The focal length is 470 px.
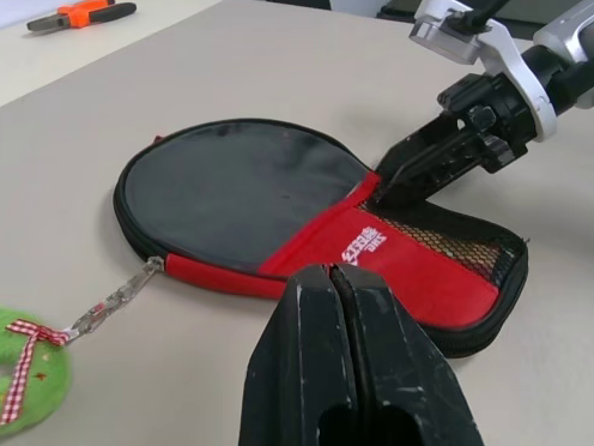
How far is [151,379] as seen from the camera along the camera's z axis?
8.68 inches

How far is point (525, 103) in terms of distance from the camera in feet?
0.922

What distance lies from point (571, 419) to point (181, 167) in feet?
0.921

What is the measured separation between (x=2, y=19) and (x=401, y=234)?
63.9 centimetres

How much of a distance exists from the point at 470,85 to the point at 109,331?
257 mm

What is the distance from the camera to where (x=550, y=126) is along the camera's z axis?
0.282m

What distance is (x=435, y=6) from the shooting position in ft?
0.916

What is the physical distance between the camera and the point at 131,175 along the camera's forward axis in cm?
33.1

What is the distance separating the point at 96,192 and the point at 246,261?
14.0 cm

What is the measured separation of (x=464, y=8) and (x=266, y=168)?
0.163 m

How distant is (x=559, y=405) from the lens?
220mm

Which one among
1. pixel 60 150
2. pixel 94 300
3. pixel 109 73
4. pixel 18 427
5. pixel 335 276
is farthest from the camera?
pixel 109 73

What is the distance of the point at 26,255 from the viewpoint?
0.921ft

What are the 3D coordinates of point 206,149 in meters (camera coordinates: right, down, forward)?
(-0.070, -0.056, 0.363)

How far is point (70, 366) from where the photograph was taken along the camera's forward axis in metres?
0.223

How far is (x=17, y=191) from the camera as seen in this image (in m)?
0.333

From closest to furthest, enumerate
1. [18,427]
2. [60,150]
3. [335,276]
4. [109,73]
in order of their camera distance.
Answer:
[335,276]
[18,427]
[60,150]
[109,73]

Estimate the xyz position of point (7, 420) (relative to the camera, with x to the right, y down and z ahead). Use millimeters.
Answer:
(-123, 84, 192)

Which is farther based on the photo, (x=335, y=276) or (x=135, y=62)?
(x=135, y=62)

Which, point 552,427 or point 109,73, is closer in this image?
point 552,427

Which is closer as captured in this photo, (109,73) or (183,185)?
(183,185)

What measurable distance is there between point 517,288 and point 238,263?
15.5cm

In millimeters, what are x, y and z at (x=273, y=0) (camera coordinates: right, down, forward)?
(-42, -394, 846)
